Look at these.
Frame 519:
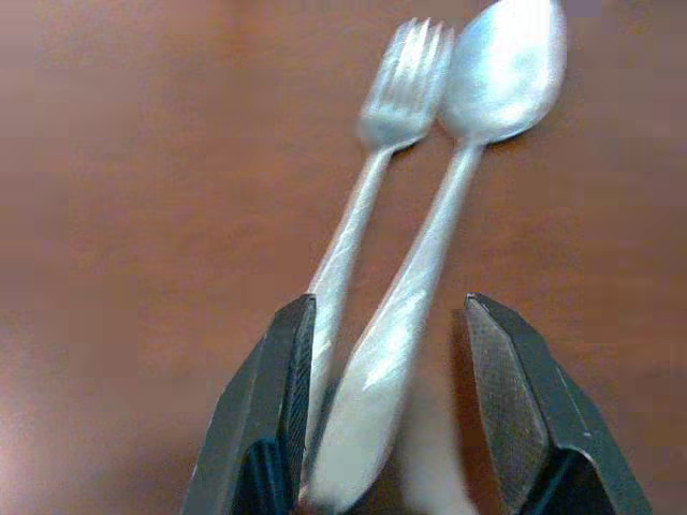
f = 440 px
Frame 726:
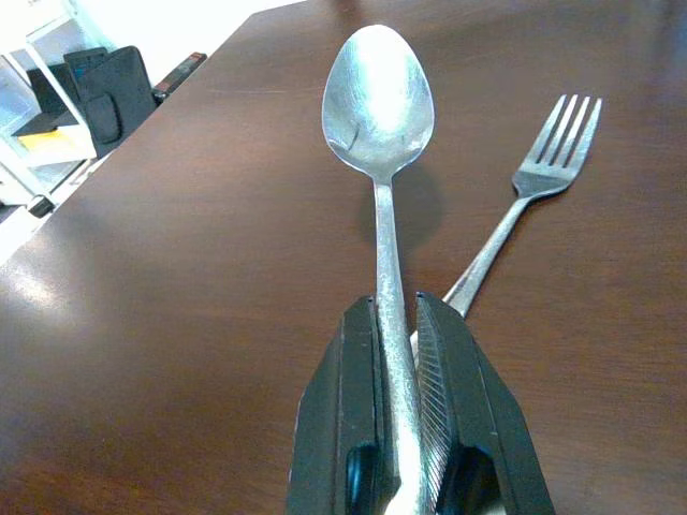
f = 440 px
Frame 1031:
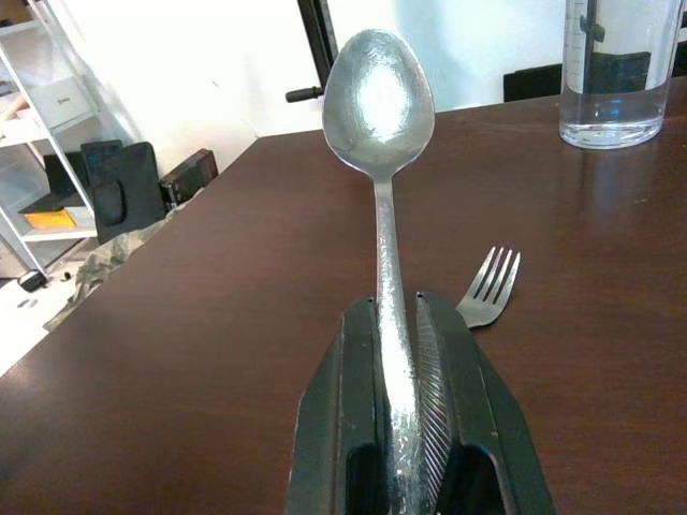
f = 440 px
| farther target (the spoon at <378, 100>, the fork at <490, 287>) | the fork |
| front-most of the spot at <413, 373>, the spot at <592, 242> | the spot at <413, 373> |
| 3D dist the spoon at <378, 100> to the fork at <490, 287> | 0.131 m |
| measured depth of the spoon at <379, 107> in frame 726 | 0.148 m |
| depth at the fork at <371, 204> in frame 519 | 0.131 m |
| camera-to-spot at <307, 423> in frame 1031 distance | 0.070 m |
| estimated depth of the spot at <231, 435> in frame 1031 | 0.203 m |
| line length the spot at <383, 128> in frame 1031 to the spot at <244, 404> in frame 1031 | 0.149 m |
